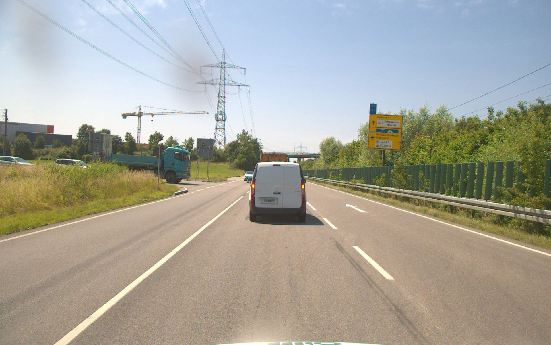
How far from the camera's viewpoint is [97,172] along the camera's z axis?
75.2 ft

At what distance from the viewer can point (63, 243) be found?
9522 mm

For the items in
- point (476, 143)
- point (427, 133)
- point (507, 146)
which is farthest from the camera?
point (427, 133)

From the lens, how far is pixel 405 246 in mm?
9828

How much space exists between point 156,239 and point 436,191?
13.3 m

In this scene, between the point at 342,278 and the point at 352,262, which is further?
the point at 352,262

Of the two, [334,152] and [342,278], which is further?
[334,152]

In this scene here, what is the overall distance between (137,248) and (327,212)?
387 inches

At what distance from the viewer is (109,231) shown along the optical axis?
37.8 ft

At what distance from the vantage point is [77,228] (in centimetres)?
1206

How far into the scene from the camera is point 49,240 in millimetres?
9986

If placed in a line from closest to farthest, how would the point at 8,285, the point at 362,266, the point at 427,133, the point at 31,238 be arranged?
the point at 8,285
the point at 362,266
the point at 31,238
the point at 427,133

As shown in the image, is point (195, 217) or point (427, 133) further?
point (427, 133)

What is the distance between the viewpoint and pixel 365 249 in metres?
9.32

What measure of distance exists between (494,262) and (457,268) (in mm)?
1209

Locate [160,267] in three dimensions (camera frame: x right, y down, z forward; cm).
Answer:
(-188, 147, 731)

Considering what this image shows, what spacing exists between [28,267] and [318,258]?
4.75 metres

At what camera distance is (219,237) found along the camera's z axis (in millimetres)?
10574

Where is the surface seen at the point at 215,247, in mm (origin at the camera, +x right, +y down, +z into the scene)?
(-1273, 1474, 9202)

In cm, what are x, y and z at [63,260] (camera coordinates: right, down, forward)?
(-363, 144, 779)

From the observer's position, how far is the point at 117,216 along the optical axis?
1525cm

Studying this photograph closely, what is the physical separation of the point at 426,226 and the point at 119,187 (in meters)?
17.5

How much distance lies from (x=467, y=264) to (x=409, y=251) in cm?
132
